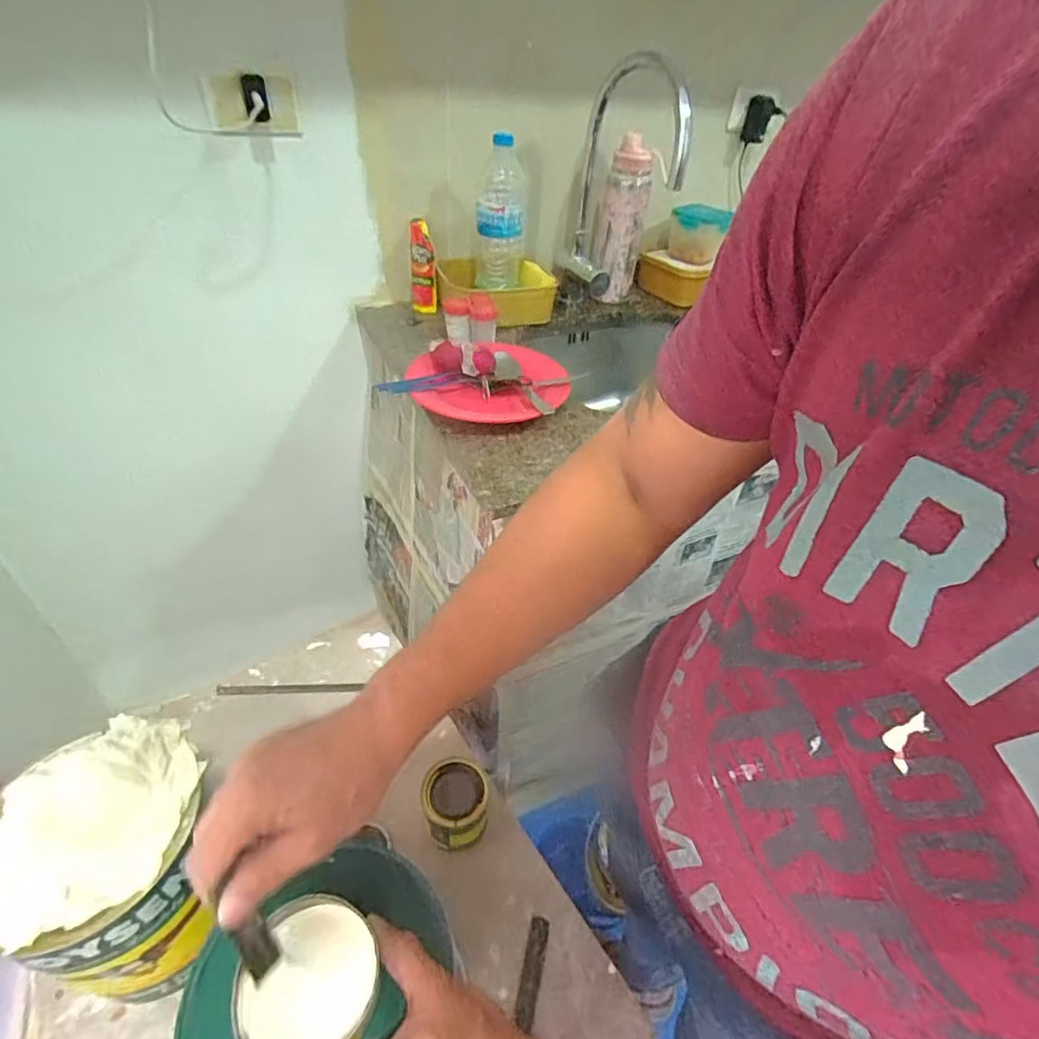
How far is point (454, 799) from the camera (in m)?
0.58
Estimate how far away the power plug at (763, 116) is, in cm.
108.3
